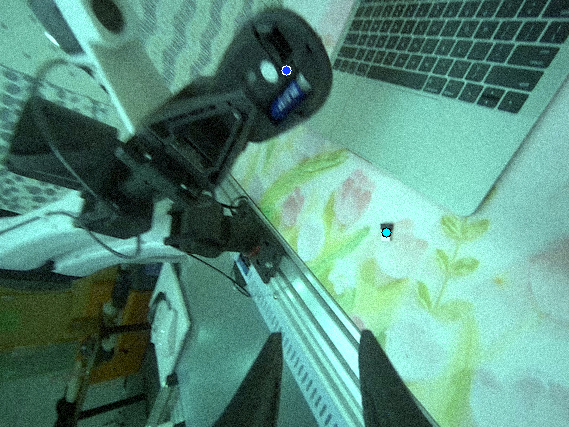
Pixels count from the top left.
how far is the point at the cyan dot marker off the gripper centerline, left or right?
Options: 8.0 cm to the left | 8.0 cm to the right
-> 8.0 cm to the right
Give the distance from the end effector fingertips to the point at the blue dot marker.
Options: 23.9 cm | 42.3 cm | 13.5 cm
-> 13.5 cm
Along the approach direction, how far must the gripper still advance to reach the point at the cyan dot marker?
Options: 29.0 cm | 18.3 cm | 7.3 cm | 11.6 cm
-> 18.3 cm
